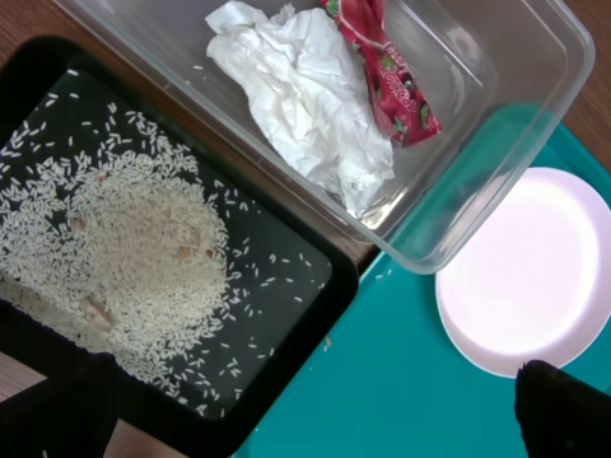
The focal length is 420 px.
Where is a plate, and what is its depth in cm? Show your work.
Position in the image: (527, 286)
Edge pixels: (470, 359), (605, 204)
Apparent size = √((605 - 470)² + (359 - 204)²) = 206 px
Physical size ≈ 18.6 cm
Depth = focal length · physical size / apparent size = 420 · 18.6 / 206 = 37.9 cm
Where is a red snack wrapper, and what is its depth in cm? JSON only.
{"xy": [409, 125], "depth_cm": 28.8}
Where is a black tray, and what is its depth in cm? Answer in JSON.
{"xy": [210, 437], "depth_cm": 33.0}
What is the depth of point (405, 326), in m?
0.363
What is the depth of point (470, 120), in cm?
34.5
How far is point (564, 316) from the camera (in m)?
0.389
